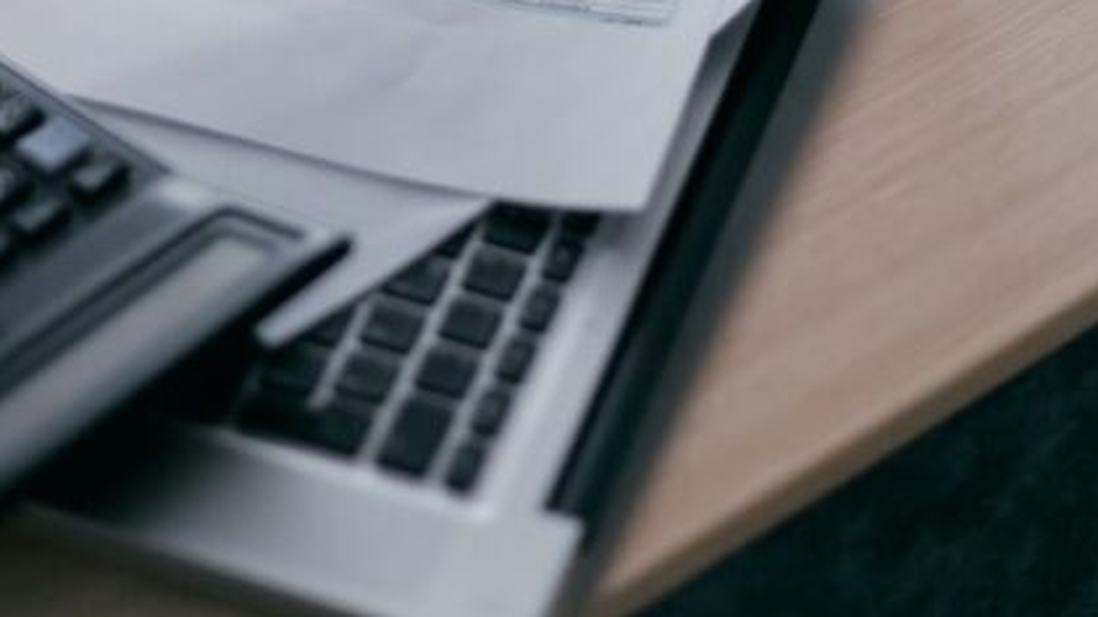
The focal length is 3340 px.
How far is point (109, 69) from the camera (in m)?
0.842
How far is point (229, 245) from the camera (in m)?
0.776
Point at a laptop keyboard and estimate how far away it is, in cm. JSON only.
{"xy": [424, 353], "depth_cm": 77.2}
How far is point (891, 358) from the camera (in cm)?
76.6
